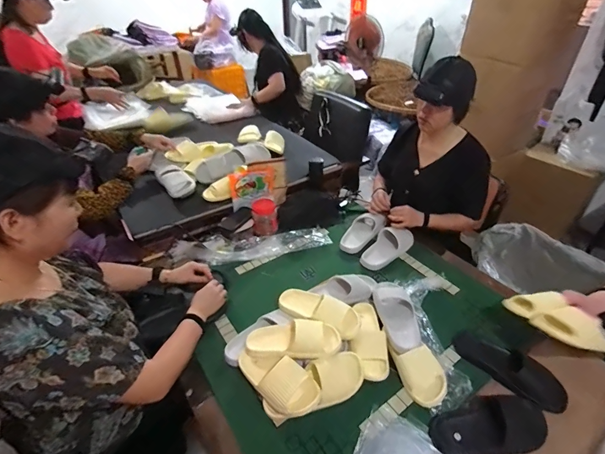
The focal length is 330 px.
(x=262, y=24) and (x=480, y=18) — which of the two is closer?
(x=480, y=18)

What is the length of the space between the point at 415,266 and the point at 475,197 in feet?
1.052

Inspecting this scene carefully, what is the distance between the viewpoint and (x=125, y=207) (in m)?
1.269

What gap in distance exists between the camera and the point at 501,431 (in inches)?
25.60

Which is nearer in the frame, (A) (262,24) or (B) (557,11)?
(B) (557,11)

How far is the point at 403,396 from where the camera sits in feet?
2.479

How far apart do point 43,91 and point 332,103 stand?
1.249 metres

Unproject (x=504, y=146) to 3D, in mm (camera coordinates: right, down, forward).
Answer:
(1100, -438, 1741)

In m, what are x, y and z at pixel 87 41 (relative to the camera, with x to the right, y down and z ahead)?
(-1.255, -1.091, 2.044)

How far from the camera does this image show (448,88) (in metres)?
1.011

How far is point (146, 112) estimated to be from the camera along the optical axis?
1.841m

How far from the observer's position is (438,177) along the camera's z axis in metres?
1.171

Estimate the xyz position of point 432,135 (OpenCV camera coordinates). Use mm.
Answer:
(481, -334, 1193)

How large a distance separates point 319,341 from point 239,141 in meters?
1.101

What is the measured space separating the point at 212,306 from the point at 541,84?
6.034 ft

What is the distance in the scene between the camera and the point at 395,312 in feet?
2.959

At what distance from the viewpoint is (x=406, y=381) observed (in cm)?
77.2

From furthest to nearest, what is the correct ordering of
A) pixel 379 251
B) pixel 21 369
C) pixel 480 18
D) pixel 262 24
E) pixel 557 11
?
pixel 262 24 > pixel 480 18 > pixel 557 11 > pixel 379 251 > pixel 21 369

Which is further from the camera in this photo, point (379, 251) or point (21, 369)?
point (379, 251)

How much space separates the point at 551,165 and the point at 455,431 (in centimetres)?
155.4

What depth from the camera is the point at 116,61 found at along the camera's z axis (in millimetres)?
1979

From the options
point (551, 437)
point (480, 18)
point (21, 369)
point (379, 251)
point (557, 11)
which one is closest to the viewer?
point (21, 369)

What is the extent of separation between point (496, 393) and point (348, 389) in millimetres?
336
